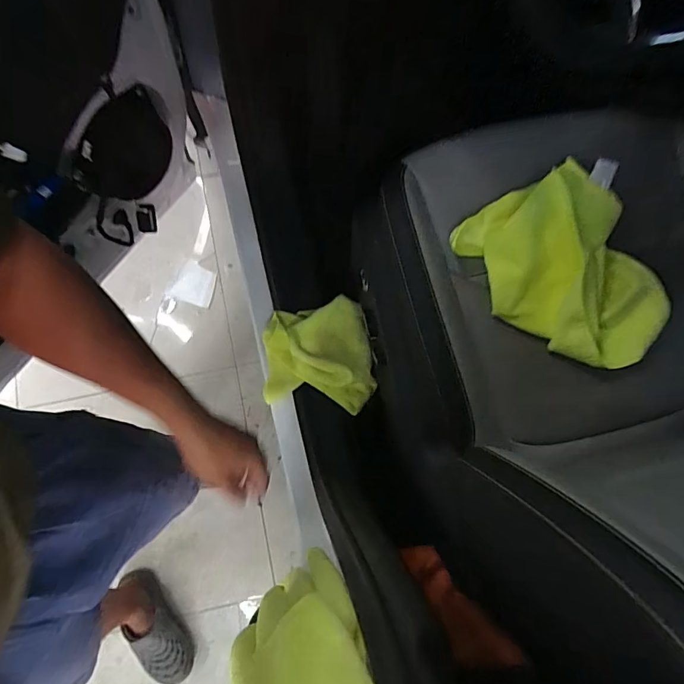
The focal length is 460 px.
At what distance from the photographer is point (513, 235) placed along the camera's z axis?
61.5cm

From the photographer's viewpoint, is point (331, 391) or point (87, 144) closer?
point (87, 144)

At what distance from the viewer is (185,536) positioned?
117.4cm

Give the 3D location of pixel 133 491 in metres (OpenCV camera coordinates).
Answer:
(-0.270, 0.194, 0.573)

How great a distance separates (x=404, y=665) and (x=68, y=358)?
380mm

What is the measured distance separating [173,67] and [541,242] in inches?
26.26

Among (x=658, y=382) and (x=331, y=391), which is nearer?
(x=658, y=382)

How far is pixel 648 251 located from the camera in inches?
27.97

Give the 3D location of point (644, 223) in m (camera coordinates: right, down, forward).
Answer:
(0.433, -0.170, 0.700)

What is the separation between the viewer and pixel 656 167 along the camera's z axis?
0.686 meters

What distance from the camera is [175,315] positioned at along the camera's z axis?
1.351m

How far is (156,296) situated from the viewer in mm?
1340

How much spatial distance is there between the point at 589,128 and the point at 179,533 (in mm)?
1222

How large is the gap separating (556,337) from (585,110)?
13.00 inches

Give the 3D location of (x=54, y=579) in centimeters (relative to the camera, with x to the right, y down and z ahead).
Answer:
(-31.1, 25.6, 47.0)

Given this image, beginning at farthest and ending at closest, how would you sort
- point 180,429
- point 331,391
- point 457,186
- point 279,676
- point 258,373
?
1. point 258,373
2. point 331,391
3. point 457,186
4. point 180,429
5. point 279,676

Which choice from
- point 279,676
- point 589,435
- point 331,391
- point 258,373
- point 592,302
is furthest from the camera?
point 258,373

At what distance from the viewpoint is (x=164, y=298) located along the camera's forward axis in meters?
1.342

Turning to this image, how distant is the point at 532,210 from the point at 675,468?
337mm

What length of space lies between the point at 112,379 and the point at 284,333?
15.31 inches

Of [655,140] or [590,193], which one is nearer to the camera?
[590,193]

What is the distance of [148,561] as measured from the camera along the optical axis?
3.782ft

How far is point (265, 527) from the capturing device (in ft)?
3.920
